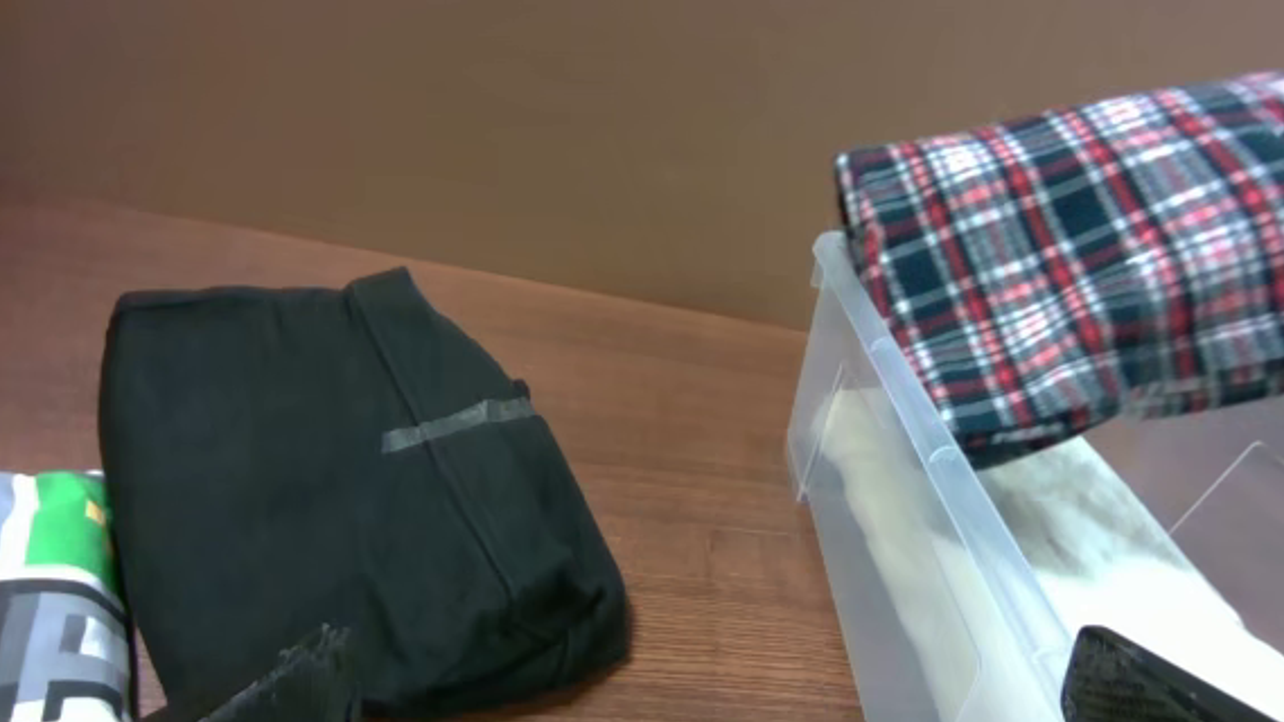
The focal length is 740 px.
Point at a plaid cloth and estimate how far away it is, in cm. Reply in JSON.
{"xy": [1124, 253], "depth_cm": 29.7}
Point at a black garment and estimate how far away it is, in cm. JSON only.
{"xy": [341, 499], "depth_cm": 28.5}
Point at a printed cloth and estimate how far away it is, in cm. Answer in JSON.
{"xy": [62, 637], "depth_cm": 22.6}
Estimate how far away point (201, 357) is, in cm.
32.8
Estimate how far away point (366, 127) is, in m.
0.530
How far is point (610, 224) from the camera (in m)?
0.582
